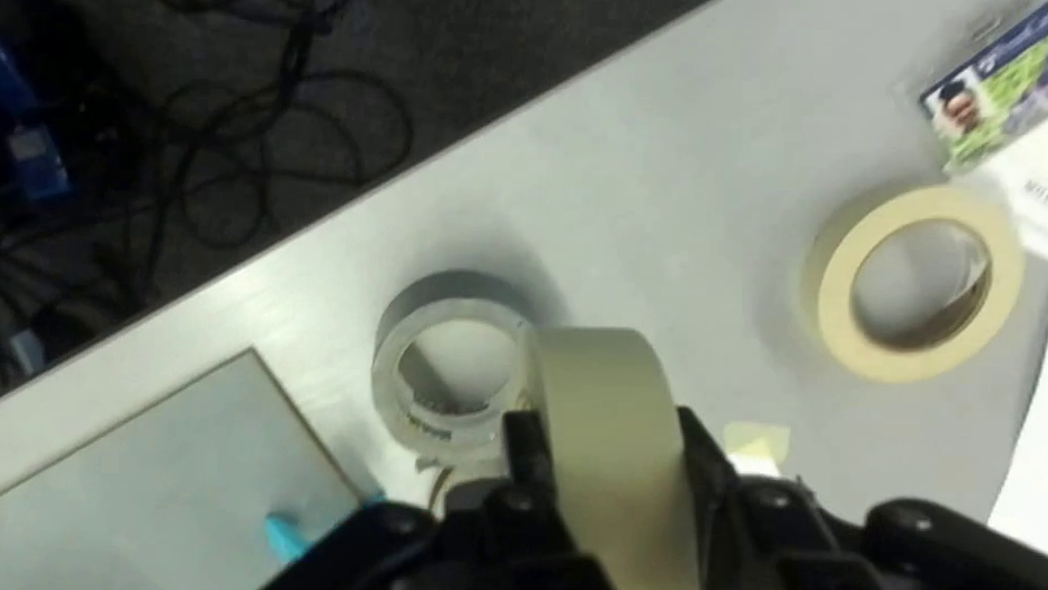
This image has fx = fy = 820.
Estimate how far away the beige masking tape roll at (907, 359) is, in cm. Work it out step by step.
True span ≈ 12.0 cm
Opposite edges: (807, 307), (1024, 263)
Span in the image = √((1024 − 807)² + (307 − 263)²) = 221 px
Depth = focal length × true span / span in the image = 820 × 12.0 / 221 = 44.5 cm
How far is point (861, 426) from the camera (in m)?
0.538
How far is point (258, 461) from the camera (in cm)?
52.9
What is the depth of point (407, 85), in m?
1.169
